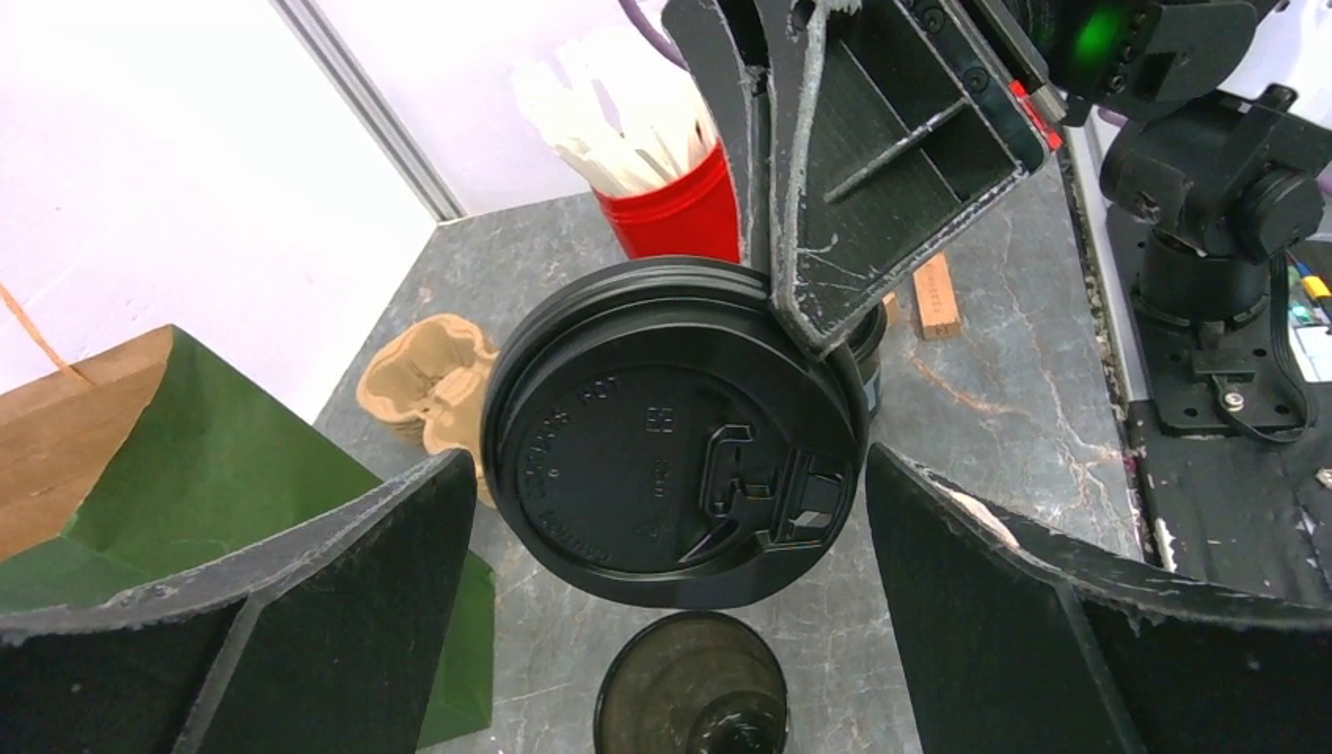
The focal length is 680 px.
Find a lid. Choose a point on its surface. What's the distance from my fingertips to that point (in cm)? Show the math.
Where the fingertips would meet: at (667, 464), depth ~ 14.9 cm
Lid: at (673, 432), depth ~ 14.3 cm
Ahead = object depth - fingertip depth = 14.3 - 14.9 = -0.6 cm
Right of the fingertips ~ 0.1 cm
Down from the fingertips ~ -0.7 cm
Total distance = sqrt(ahead**2 + right**2 + down**2) = sqrt((-0.6)**2 + 0.1**2 + (-0.7)**2) = 0.9 cm
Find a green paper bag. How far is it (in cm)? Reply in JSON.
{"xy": [164, 467], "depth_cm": 26.9}
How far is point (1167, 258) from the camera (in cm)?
38.8
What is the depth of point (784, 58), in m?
0.158
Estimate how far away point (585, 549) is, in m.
0.159
